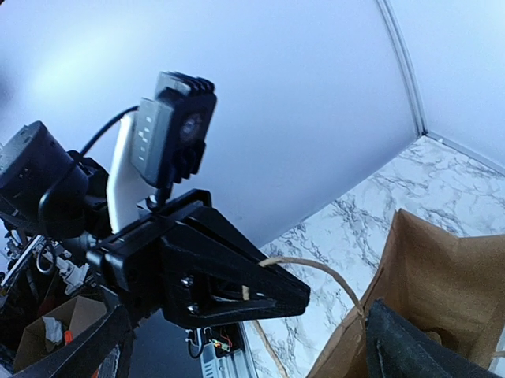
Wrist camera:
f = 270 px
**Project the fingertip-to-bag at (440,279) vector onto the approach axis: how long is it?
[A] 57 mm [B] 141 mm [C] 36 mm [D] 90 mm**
[D] 90 mm

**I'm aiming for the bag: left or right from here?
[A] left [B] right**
[B] right

